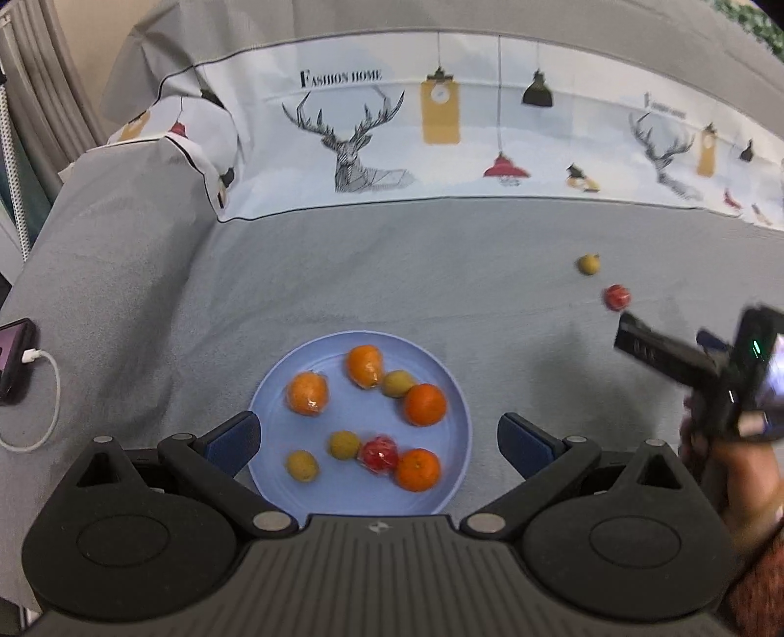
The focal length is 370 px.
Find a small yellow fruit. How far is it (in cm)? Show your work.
Pixel: (398, 381)
Endpoints: (385, 394), (408, 372)
Span in pixels = sqrt((408 - 385)^2 + (394 - 372)^2) = 32 px
Actual span ≈ 3.0 cm
Distance from the camera = focal length * actual span / span in pixels = 370 * 3.0 / 32 = 34.7 cm
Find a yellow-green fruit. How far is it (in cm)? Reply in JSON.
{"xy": [300, 463], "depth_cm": 28.9}
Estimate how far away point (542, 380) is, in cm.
34.2
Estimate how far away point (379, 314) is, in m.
0.397
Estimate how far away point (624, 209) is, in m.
0.487
